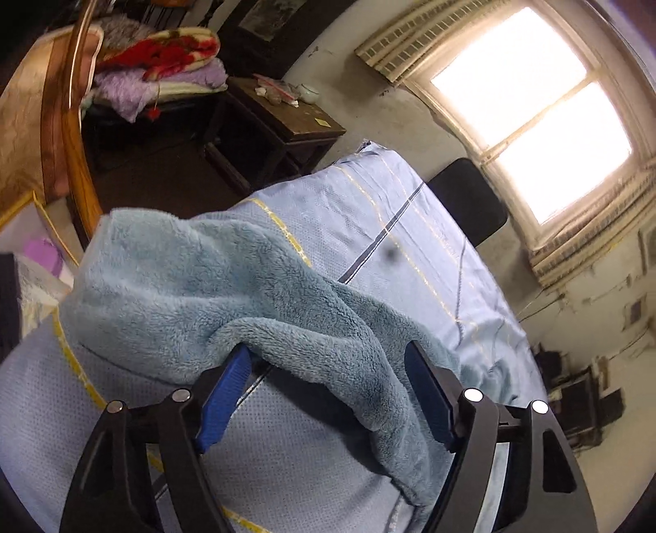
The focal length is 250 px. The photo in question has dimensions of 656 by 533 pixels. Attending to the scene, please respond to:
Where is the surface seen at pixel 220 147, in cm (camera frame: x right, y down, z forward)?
(-57.2, -68.9, 110.8)

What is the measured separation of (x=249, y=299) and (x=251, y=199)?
0.09m

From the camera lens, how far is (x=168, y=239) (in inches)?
4.41

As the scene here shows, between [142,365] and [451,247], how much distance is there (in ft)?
1.63

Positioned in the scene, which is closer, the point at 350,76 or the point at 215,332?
the point at 215,332

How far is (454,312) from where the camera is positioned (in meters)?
0.33

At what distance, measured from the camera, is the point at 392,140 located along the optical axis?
3.644 feet

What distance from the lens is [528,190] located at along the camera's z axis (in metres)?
0.95

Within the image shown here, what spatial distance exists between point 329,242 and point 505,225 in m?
1.30

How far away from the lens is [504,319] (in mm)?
463

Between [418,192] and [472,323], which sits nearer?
[472,323]

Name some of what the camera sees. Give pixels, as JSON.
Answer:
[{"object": "bright window", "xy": [533, 111]}]

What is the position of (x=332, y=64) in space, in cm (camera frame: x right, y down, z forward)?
(1.6, -113.3, 97.9)

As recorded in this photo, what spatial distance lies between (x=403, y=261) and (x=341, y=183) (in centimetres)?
11.9

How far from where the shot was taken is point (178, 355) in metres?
0.09

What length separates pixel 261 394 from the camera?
12.7 cm

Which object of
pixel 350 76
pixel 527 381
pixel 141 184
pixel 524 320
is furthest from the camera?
pixel 524 320

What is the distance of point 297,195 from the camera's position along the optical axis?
21.5 centimetres
